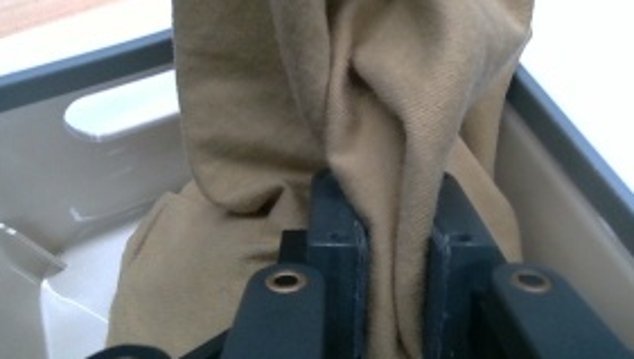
Question: If I'm looking through this camera, how far away is the spot at pixel (28, 278)?
Answer: around 20 centimeters

Question: What is the depth separation between the spot at pixel (208, 44) and the spot at pixel (68, 125), the farther of the two?
Answer: around 6 centimeters

Question: Tell me the distance between the spot at pixel (520, 351) and the spot at pixel (28, 278).
Answer: around 20 centimeters

Question: Let me know the depth of the spot at pixel (617, 229).
Answer: around 13 centimeters

Question: Find the distance between the spot at pixel (235, 168) and the camera.
Answer: around 13 centimeters

Question: Quick one: depth of the spot at pixel (432, 50)?
Answer: around 8 centimeters

Question: distance the spot at pixel (235, 168) and the spot at pixel (617, 229)
Answer: around 10 centimeters

Question: Could you estimate how far the spot at pixel (520, 351) is from the camera?
Answer: around 6 centimeters

